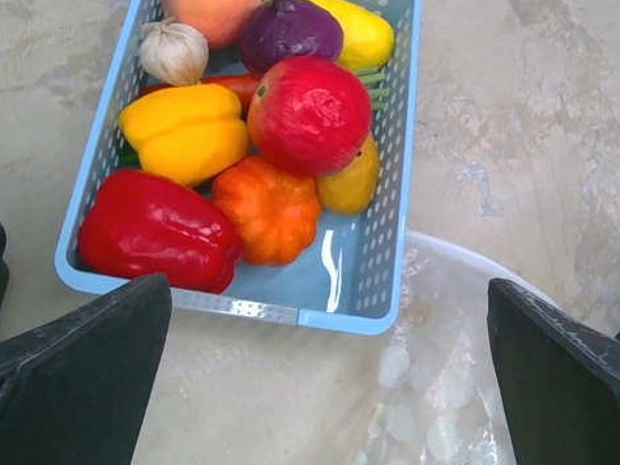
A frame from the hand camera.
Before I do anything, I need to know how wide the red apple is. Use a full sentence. The red apple is roughly 7.6 centimeters across.
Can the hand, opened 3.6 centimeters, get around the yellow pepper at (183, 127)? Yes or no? no
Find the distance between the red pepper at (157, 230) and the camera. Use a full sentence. The red pepper at (157, 230) sits 32.9 centimeters from the camera.
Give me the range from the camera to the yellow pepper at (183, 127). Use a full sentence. The estimated depth of the yellow pepper at (183, 127) from the camera is 37.4 centimeters.
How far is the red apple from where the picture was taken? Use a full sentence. Relative to the camera, the red apple sits at a depth of 34.5 centimeters.
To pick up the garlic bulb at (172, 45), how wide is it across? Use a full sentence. A gripper closing on the garlic bulb at (172, 45) needs an opening of about 4.7 centimeters.
